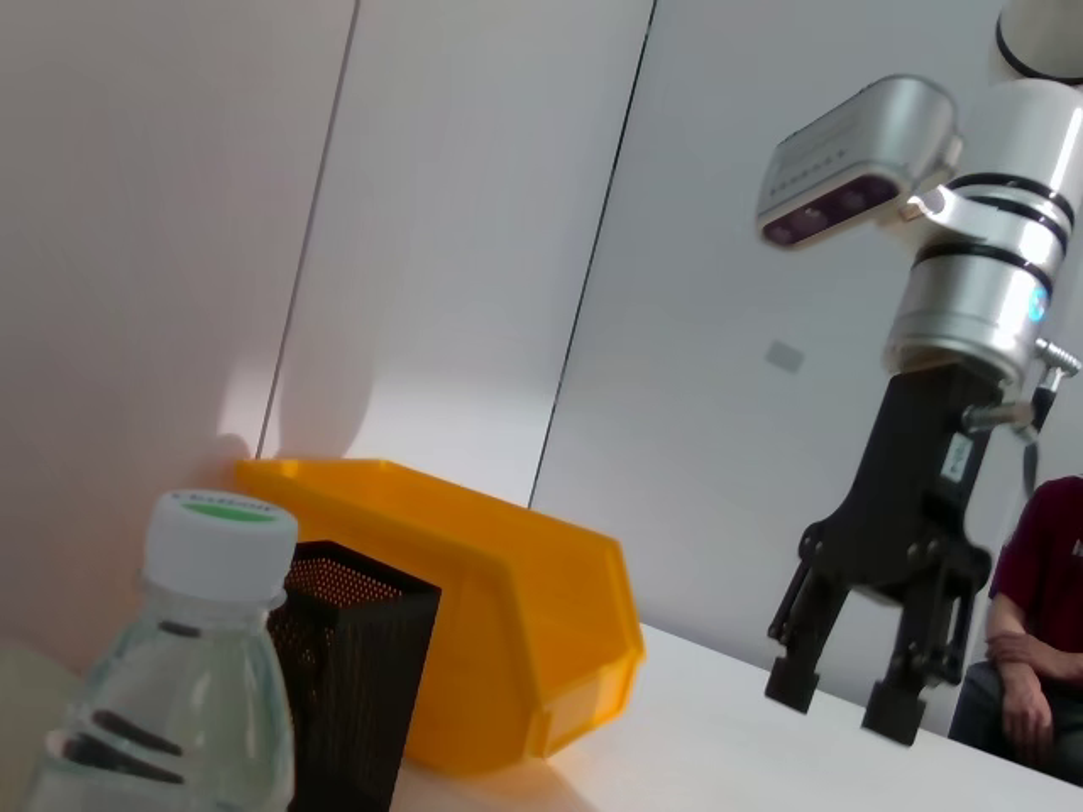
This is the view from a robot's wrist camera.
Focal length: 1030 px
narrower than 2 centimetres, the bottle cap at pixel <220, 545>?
No

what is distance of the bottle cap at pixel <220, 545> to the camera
Around 220 millimetres

